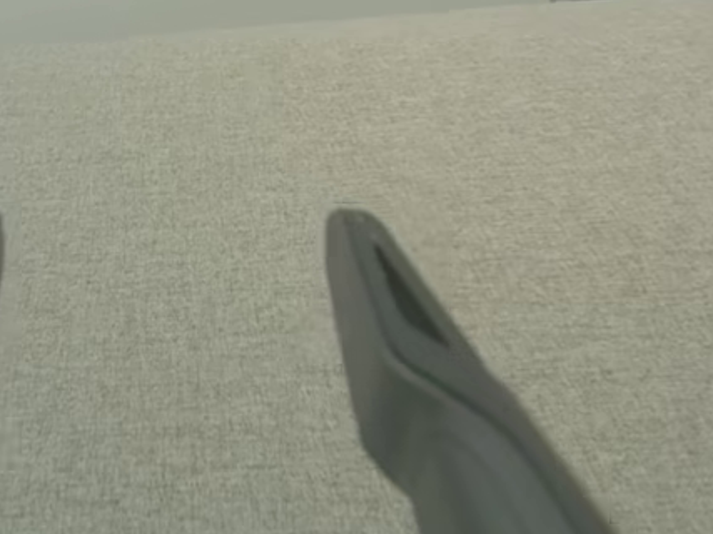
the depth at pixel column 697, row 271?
approx. 27.5 cm
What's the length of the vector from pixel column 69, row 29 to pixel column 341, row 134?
approx. 46.4 cm
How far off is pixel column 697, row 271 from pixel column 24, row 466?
approx. 20.2 cm
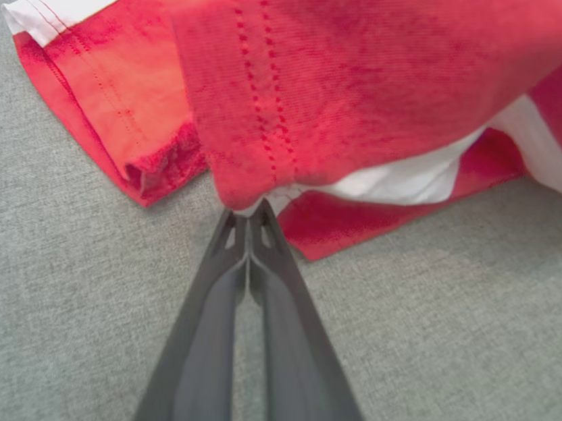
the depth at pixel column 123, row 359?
approx. 10.2 cm
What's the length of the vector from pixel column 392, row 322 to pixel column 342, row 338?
approx. 2.0 cm
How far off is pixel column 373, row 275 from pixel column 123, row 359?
approx. 9.2 cm
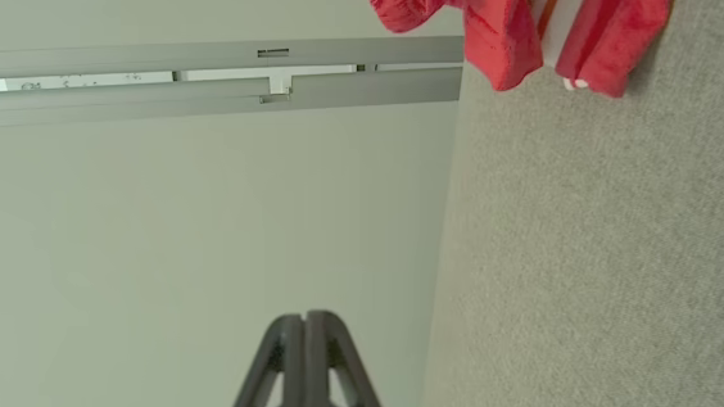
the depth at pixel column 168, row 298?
approx. 83.9 cm
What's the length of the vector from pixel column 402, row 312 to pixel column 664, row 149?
approx. 71.3 cm
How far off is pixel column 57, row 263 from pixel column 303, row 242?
approx. 32.4 cm
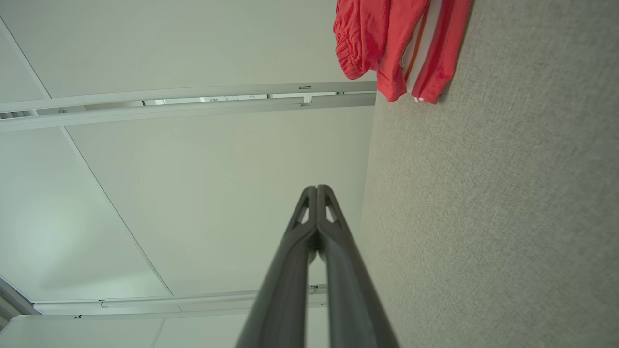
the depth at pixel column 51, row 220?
approx. 89.9 cm
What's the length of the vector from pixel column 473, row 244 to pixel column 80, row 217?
approx. 126.4 cm
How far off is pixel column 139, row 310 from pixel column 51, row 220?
approx. 65.9 cm
